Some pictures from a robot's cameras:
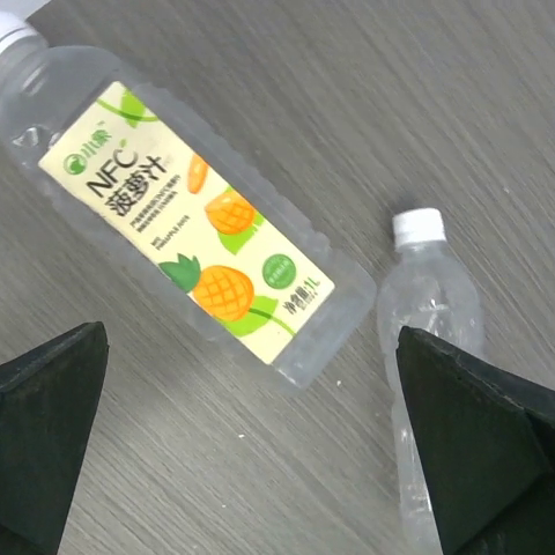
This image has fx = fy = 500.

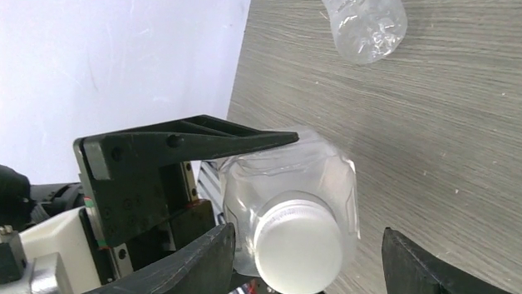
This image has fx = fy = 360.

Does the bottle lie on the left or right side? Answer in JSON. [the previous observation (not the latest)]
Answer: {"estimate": "left"}
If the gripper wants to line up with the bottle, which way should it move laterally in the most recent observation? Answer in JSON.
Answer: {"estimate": "right"}
